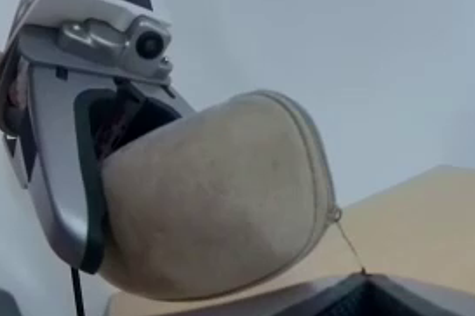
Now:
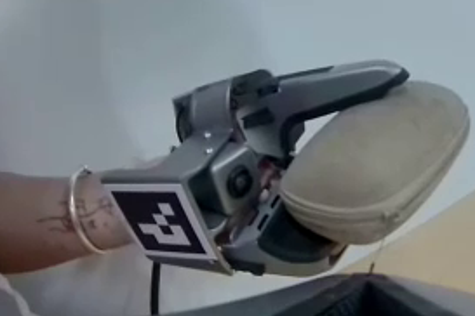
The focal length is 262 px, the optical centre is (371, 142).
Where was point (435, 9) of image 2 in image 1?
[366, 12]
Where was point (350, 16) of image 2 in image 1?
[272, 23]
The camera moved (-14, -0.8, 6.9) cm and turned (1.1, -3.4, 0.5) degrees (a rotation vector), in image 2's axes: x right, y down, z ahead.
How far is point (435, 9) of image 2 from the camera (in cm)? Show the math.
Match in image 1: (366, 12)
Lens distortion: too large to triangulate
Estimated depth ≈ 62.5 cm
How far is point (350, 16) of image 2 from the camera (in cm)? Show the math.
Match in image 1: (272, 23)
Lens distortion: too large to triangulate
Estimated depth ≈ 45.0 cm
